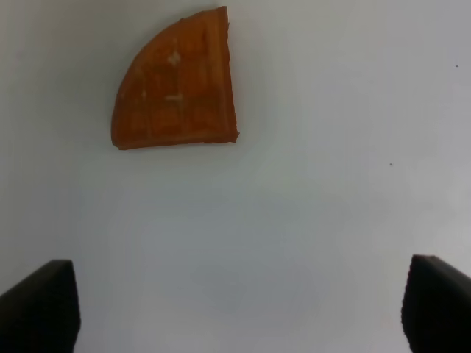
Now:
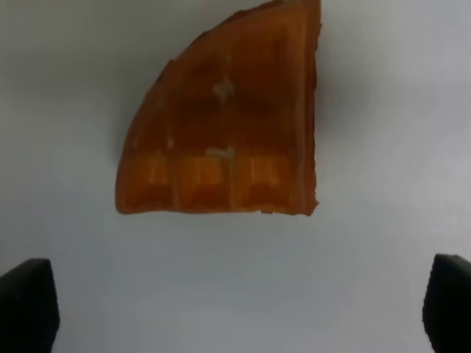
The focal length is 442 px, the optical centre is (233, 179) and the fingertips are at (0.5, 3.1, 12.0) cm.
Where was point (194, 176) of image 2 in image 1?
[159, 115]
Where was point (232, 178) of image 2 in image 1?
[182, 112]
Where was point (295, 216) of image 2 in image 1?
[225, 144]
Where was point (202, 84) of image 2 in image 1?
[161, 57]
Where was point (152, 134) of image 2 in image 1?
[133, 89]
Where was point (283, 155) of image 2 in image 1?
[211, 96]
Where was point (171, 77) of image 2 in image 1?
[144, 54]
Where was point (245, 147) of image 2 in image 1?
[188, 93]
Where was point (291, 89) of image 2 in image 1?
[213, 57]
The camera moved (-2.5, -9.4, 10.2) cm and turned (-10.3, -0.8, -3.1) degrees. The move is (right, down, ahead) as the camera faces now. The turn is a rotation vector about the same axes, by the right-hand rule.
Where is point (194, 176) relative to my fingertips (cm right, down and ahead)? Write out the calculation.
Same point in image 1: (159, 115)
Lens distortion: small
Corrected for the turn = (159, 115) rotated by (10.3, 0.8, 3.1) degrees = (168, 27)
Shift in y = 27 - 176 = -149 px
Pixels from centre = 27 - 179 = -152 px
Depth = (focal length * move down - pixels from centre * move ahead) / shift = (442 * (-9.4) - (-152) * 10.2) / (-149) = (-4154.8 - (-1550.4)) / (-149) = -2604.4 / (-149) = 17.5 cm
Right of the camera = (x - centre x) * depth / focal length = (194 - 233) * 17.5 / 442 = -1.5 cm
Down from the camera = (y - centre y) * depth / focal length = (176 - 179) * 17.5 / 442 = -0.1 cm
From the fingertips = (right, down, depth) - fingertips = (-1.5, -0.1, 17.5) - (0.5, 3.1, 12.0) = (-2.0, -3.2, 5.5) cm
Between the fingers? no
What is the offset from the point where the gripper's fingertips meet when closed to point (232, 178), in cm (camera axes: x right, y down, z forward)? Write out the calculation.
Same point in image 1: (182, 112)
Lens distortion: small
Corrected for the turn = (182, 112) rotated by (10.3, 0.8, 3.1) degrees = (192, 25)
Shift in y = 25 - 178 = -153 px
Pixels from centre = 25 - 179 = -154 px
Depth = (focal length * move down - pixels from centre * move ahead) / shift = (442 * (-9.4) - (-154) * 10.2) / (-153) = (-4154.8 - (-1570.8)) / (-153) = -2584 / (-153) = 16.9 cm
Right of the camera = (x - centre x) * depth / focal length = (232 - 233) * 16.9 / 442 = 0.0 cm
Down from the camera = (y - centre y) * depth / focal length = (178 - 179) * 16.9 / 442 = 0.0 cm
From the fingertips = (right, down, depth) - fingertips = (0.0, 0.0, 16.9) - (0.5, 3.1, 12.0) = (-0.5, -3.1, 4.9) cm
Between the fingers? no
